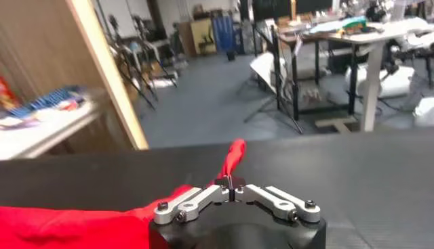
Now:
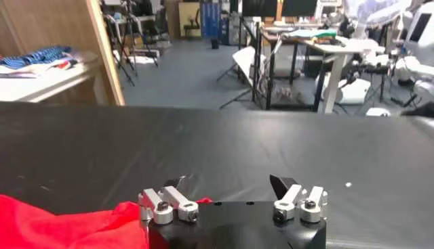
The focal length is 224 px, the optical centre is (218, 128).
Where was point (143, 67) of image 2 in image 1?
[163, 90]
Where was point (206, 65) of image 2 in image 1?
[225, 79]
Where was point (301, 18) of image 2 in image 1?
[318, 13]
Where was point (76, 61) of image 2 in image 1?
[84, 100]
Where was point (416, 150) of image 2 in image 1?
out of view
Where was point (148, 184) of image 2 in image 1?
out of view
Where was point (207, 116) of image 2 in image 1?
[225, 156]
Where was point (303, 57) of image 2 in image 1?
[326, 54]
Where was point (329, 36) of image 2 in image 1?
[359, 25]
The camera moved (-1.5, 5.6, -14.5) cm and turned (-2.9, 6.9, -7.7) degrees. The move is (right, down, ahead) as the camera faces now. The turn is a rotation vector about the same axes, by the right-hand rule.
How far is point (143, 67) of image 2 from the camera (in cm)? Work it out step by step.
Same point in image 1: (163, 90)
Lens distortion: small
With the camera's turn undone = (163, 90) rotated by (2.9, -6.9, 7.7) degrees = (139, 67)
Shift in x = 139 - 143 = -4 px, too small to triangulate
Estimated depth ≈ 408.5 cm
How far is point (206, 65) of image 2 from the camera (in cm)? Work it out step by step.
Same point in image 1: (225, 79)
Lens distortion: small
With the camera's turn undone = (225, 79) rotated by (2.9, -6.9, 7.7) degrees = (205, 66)
Shift in x = 205 - 206 = -1 px, too small to triangulate
Estimated depth ≈ 411.1 cm
